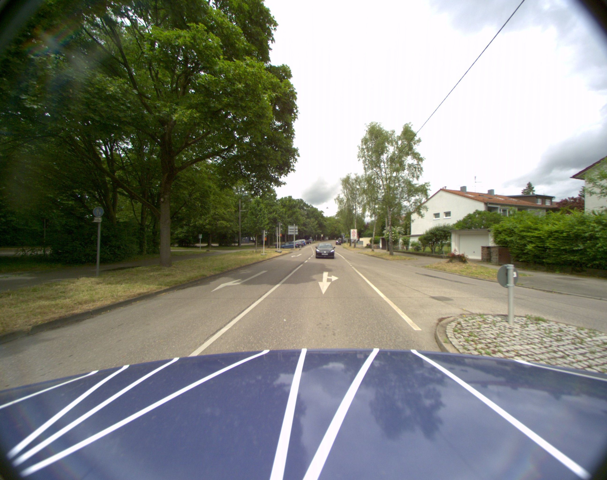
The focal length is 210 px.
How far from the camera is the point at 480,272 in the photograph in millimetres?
10616

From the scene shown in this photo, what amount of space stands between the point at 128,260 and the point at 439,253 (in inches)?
1036

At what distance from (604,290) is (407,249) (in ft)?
72.9

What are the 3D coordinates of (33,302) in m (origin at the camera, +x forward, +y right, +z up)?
(5.37, -6.84, -1.51)

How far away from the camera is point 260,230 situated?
983 inches

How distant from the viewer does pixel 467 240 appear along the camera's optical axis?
1872cm

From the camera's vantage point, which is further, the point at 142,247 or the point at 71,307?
the point at 142,247

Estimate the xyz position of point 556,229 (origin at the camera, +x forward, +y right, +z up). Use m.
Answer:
(10.25, 12.09, 0.64)

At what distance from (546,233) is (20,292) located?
70.5 feet

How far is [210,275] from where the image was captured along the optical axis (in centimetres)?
999

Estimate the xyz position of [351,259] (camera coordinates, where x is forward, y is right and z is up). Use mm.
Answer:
(19644, 4300, -1609)

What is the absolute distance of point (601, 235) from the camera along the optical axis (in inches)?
343

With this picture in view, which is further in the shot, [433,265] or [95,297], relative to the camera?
[433,265]

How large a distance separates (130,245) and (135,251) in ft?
2.00

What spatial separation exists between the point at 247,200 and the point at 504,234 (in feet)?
132

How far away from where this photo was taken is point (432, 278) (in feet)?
34.3

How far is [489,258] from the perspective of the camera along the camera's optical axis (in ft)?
52.2

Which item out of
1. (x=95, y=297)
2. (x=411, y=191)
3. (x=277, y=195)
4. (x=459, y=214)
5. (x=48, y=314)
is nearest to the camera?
(x=48, y=314)

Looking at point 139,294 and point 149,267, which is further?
point 149,267

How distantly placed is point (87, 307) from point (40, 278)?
7120 mm

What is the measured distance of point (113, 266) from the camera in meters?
13.2

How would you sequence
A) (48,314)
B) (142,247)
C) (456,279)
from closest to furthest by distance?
(48,314)
(456,279)
(142,247)

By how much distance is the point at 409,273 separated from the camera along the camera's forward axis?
463 inches
